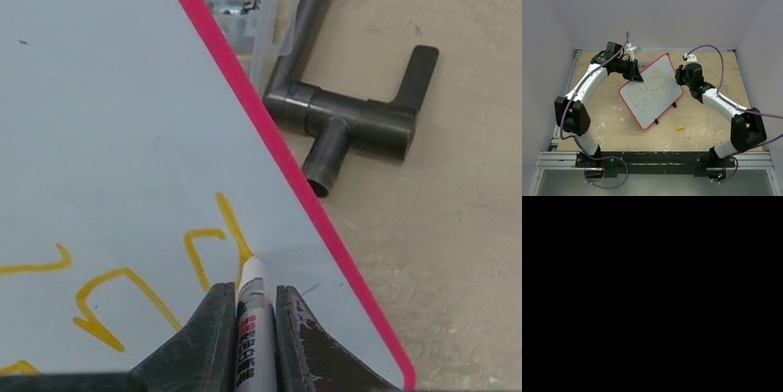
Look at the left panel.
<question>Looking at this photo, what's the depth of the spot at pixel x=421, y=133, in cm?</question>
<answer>Around 32.0 cm.</answer>
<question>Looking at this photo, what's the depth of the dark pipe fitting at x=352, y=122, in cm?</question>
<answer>Around 30.6 cm.</answer>
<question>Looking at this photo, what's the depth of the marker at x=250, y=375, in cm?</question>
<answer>Around 9.9 cm.</answer>
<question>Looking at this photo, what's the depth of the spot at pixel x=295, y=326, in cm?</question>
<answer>Around 10.9 cm.</answer>
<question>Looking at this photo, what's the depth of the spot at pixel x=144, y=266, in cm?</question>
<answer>Around 17.5 cm.</answer>
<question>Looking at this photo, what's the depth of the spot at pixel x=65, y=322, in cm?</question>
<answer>Around 17.7 cm.</answer>
